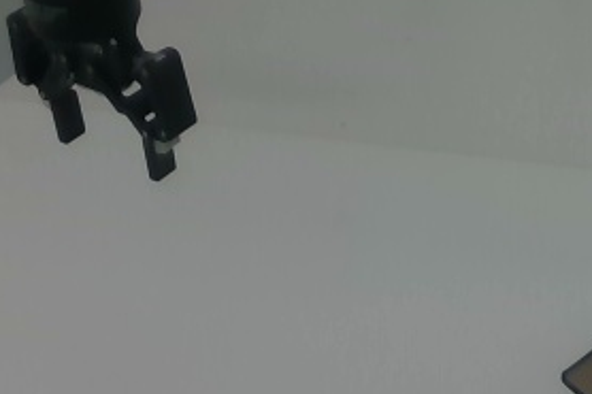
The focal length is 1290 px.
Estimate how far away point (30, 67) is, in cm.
93.5
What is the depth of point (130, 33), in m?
0.868
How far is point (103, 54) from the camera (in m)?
0.873
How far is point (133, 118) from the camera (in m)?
0.892
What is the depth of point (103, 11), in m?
0.843
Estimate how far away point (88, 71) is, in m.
0.879
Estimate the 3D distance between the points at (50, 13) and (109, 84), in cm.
6.5
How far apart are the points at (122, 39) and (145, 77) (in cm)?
3.2
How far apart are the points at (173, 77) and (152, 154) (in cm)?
6.6
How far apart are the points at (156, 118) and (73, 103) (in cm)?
11.4
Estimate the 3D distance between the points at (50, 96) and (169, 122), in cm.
11.9
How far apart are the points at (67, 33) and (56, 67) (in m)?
0.064
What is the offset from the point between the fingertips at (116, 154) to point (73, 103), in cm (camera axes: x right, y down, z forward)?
-3.3, -3.8, 0.8
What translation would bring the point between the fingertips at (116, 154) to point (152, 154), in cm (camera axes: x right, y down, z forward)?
3.5, 0.2, -4.3
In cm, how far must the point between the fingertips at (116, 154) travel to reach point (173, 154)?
6.0
